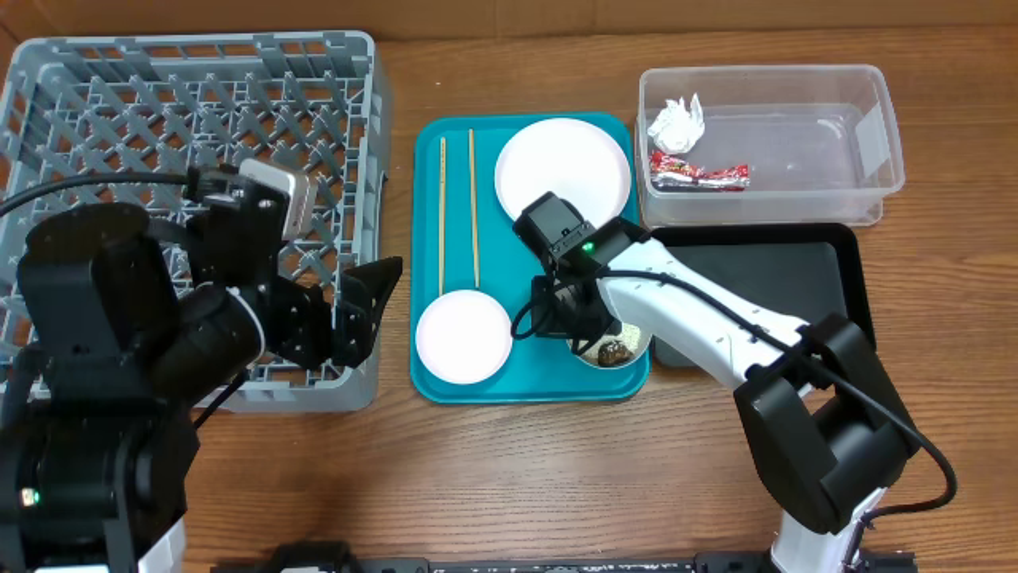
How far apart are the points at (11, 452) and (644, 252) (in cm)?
45.0
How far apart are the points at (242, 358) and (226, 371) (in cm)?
1.3
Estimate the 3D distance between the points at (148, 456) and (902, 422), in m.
0.451
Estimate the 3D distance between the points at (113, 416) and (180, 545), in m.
0.079
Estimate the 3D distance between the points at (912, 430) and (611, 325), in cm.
36.2
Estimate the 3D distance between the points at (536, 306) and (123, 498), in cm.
52.5
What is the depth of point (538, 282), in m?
0.812
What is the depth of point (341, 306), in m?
0.468
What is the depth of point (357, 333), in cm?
47.1
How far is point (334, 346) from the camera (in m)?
0.489
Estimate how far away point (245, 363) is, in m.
0.450
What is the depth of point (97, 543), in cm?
32.9
